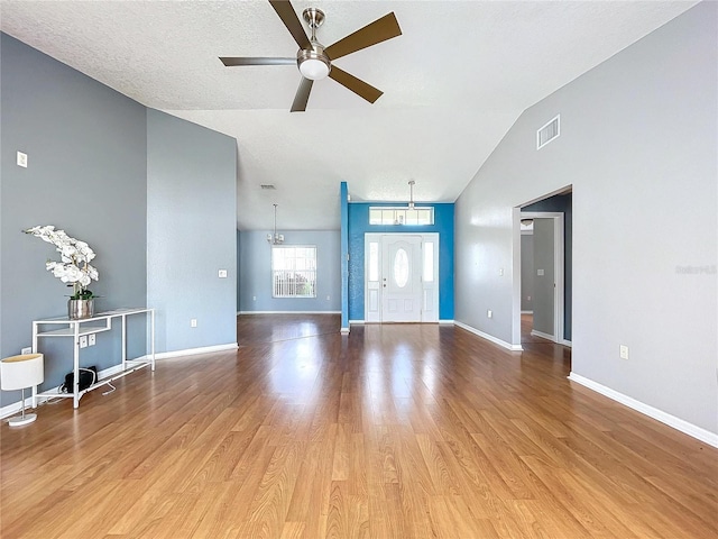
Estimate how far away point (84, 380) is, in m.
3.06
